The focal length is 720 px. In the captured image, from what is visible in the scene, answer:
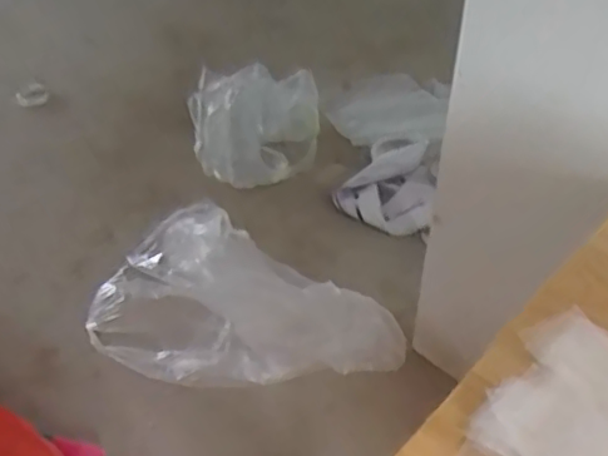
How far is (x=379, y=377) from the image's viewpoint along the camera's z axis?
3.980 feet

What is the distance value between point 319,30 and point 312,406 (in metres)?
1.172

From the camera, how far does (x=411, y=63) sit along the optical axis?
6.749 feet

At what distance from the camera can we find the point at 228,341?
4.273 feet

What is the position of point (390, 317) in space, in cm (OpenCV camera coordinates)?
(14.6, 15.2, 120.4)

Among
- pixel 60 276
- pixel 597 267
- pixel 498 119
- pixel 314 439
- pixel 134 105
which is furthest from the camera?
pixel 134 105

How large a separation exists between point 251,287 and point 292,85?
56.1cm

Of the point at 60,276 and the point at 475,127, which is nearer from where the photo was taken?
the point at 475,127

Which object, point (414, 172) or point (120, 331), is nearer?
point (120, 331)

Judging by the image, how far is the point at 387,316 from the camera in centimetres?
120.7

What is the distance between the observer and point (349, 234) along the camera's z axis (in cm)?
145.5

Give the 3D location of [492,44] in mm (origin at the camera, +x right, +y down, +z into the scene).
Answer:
(228, -222, 893)

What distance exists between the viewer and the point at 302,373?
1.210 metres

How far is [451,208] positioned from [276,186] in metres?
0.605

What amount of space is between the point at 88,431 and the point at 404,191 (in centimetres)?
79.0

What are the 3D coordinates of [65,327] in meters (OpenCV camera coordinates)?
(-0.419, 0.176, 1.245)

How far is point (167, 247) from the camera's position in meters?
1.258

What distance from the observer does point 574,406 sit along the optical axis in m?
0.593

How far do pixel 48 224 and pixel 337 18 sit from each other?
96.3cm

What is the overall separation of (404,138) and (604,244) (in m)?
0.903

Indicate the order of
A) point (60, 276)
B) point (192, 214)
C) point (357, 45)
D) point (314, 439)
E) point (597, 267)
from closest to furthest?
point (597, 267) → point (314, 439) → point (192, 214) → point (60, 276) → point (357, 45)

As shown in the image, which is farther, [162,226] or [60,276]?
[60,276]

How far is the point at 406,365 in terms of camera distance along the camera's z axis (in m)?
1.226
